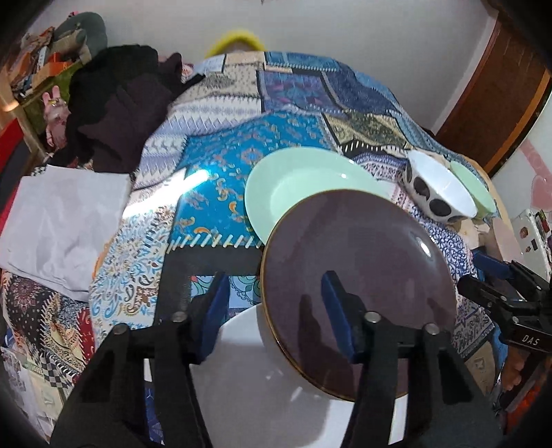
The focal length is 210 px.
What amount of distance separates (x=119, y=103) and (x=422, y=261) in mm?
559

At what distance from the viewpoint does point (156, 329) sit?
6.6cm

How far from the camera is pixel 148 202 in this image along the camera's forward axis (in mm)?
247

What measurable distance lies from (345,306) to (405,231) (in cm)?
14.8

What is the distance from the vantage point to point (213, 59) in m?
0.52

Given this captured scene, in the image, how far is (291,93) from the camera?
457 mm

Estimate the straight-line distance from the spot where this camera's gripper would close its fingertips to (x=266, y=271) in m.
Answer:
0.01

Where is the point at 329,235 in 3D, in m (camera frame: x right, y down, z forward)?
(0.043, 0.011, 0.171)

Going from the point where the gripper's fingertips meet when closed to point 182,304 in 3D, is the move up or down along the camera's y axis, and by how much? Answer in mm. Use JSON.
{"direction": "down", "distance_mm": 29}

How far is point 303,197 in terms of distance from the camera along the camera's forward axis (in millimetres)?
233

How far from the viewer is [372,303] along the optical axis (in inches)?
5.79

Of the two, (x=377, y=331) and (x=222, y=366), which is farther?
(x=222, y=366)

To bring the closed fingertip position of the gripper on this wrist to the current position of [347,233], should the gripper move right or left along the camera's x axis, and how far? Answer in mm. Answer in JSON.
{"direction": "right", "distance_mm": 62}

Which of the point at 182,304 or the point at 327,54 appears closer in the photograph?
the point at 182,304

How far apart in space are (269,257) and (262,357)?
7.4 cm

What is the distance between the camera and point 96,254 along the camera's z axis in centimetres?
27.6

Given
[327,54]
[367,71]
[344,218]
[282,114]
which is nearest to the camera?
[344,218]

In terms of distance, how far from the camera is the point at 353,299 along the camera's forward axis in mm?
87

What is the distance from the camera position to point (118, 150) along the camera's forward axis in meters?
0.29

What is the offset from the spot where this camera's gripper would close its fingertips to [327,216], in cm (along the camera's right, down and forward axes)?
(4.4, -4.0, 4.8)

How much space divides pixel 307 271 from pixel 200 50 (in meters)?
1.39

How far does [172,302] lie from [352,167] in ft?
0.85

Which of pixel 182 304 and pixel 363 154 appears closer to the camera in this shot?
pixel 182 304

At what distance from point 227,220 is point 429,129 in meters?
2.54

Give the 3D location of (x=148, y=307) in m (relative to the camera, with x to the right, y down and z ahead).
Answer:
(-0.108, 0.071, 0.145)

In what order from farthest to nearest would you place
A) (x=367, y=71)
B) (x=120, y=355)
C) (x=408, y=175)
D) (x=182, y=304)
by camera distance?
(x=367, y=71), (x=408, y=175), (x=182, y=304), (x=120, y=355)

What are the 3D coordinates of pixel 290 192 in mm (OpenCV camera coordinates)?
(15, -34, 234)
